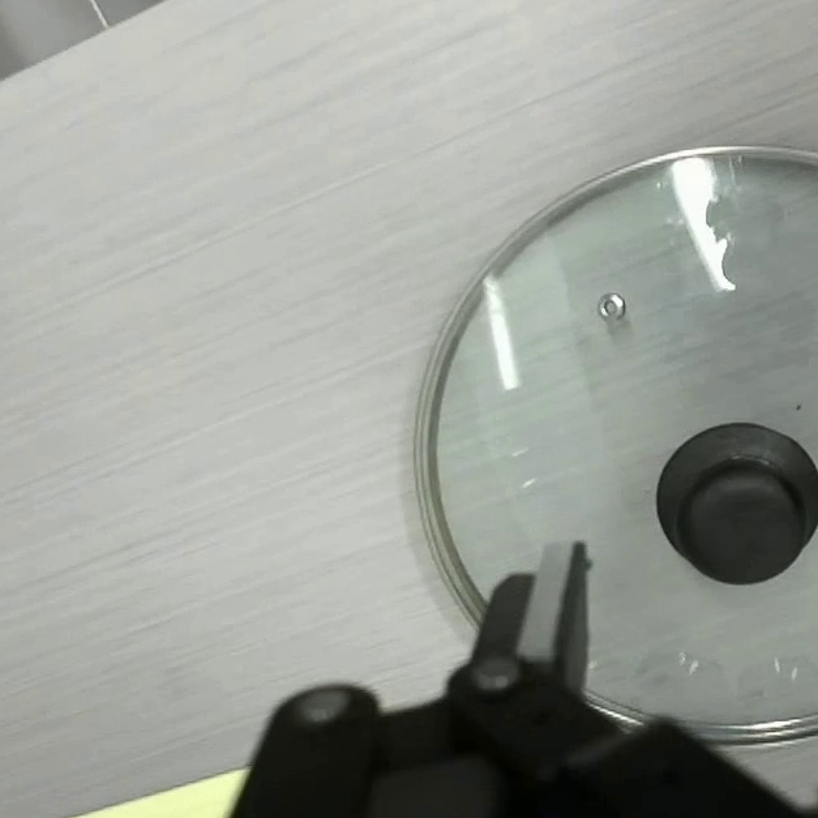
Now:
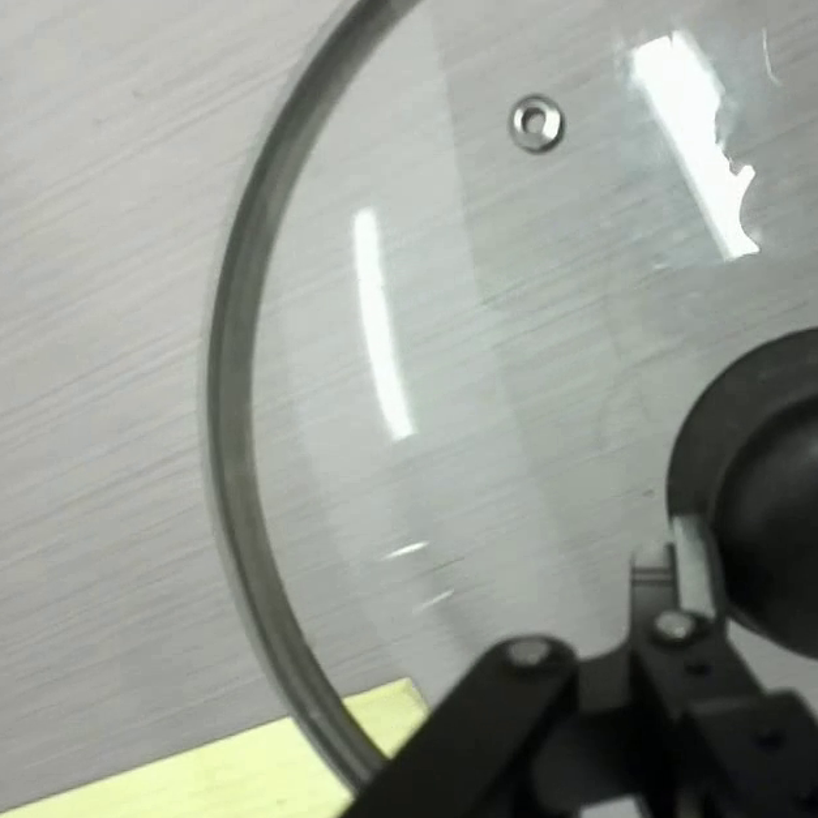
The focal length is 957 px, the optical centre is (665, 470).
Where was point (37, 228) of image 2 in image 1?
[21, 348]
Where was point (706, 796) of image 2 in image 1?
on the gripper
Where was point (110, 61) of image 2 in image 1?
[95, 215]
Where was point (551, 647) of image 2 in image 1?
on the gripper
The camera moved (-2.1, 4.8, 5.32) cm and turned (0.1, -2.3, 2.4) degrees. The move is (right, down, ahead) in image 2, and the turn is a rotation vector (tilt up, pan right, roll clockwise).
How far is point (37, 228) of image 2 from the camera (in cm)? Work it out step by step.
Same point in image 1: (21, 348)
Lens distortion: small
With the camera's turn undone = (21, 348) rotated by (-0.1, 2.3, -2.4) degrees = (71, 378)
Shift in y = 378 - 228 = 150 px
Pixels from centre = 378 - 470 = -92 px
Depth = (focal length · move down - pixels from centre · move ahead) / shift = (957 · 4.8 - (-92) · 5.32) / 150 = (4593.6 - (-489.44)) / 150 = 5083.04 / 150 = 33.9 cm
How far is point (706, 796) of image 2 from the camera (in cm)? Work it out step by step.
Same point in image 1: it moves with the camera, so can't triangulate
Depth ≈ 9.9 cm
